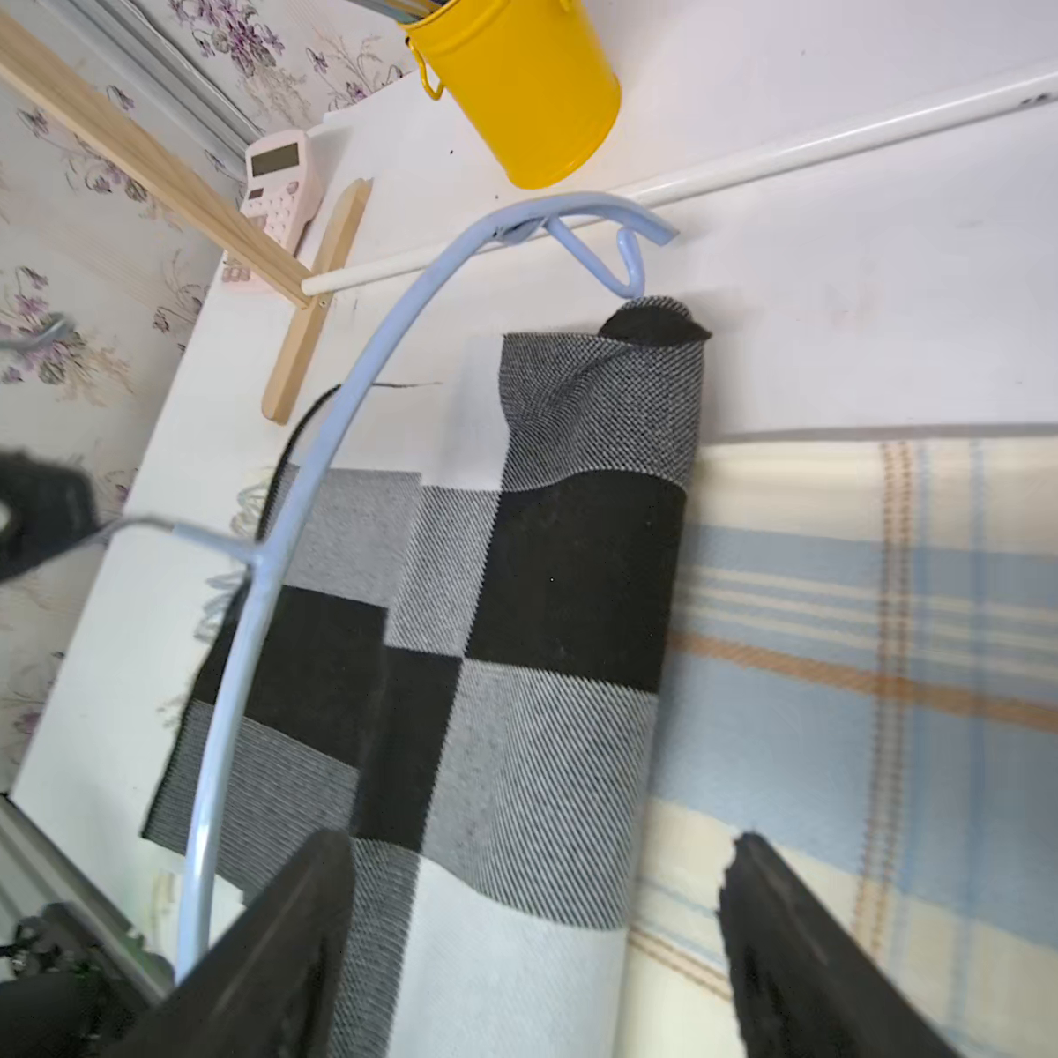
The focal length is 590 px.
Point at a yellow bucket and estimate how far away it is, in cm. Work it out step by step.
Location: (520, 63)
Edge pixels: (462, 109), (599, 48)
Span in pixels = sqrt((599 - 462)^2 + (109 - 48)^2) = 150 px
True span ≈ 8.9 cm
Depth = focal length * true span / span in pixels = 590 * 8.9 / 150 = 35.0 cm
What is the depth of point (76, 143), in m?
0.62
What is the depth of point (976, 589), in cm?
18.9
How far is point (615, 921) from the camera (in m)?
0.20
